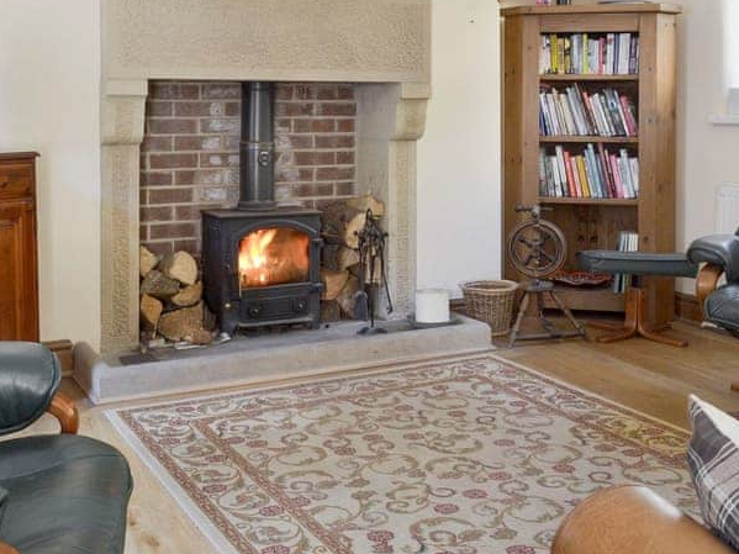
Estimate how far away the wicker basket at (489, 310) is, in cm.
519.1
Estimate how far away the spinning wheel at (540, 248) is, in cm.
521.5
